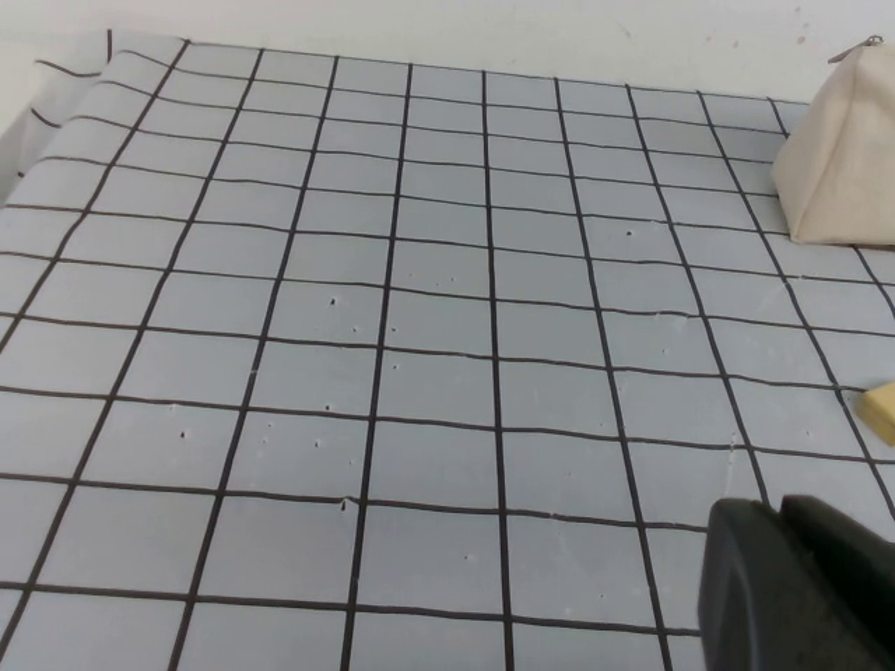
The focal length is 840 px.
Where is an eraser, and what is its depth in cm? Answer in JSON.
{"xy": [881, 410], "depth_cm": 34.8}
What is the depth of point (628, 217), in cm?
45.5
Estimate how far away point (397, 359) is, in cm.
35.3
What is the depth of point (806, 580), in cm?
8.8
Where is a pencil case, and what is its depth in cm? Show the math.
Location: (838, 154)
Edge pixels: (832, 73), (832, 243)
Span in the image = 243 − 73 = 170 px
Actual span ≈ 8.6 cm
Depth = focal length × actual span ÷ span in the image = 840 × 8.6 ÷ 170 = 42.5 cm
